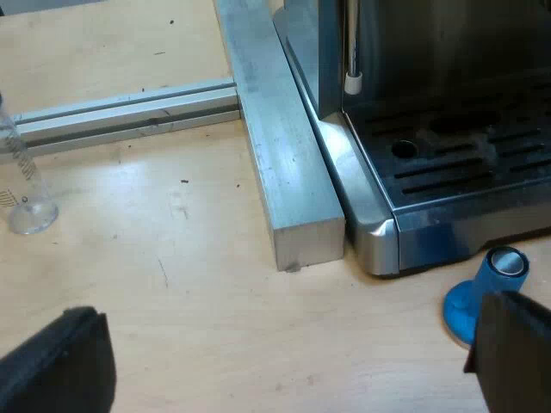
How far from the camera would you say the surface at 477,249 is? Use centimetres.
about 37.8 cm

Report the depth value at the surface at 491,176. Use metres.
about 0.367 m

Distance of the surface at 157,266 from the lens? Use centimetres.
about 40.5 cm

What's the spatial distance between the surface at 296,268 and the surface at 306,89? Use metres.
about 0.162 m

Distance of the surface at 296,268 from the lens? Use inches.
about 15.5 in

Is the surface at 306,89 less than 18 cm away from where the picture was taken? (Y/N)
N

